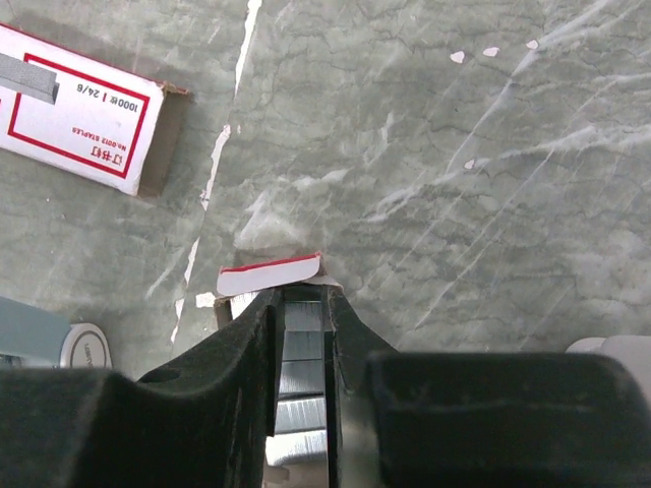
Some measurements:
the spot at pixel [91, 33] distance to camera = 14.9cm
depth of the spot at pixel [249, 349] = 9.0cm
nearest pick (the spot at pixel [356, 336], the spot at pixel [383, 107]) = the spot at pixel [356, 336]
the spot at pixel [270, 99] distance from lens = 15.0cm
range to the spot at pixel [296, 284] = 15.2cm
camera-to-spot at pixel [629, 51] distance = 14.2cm
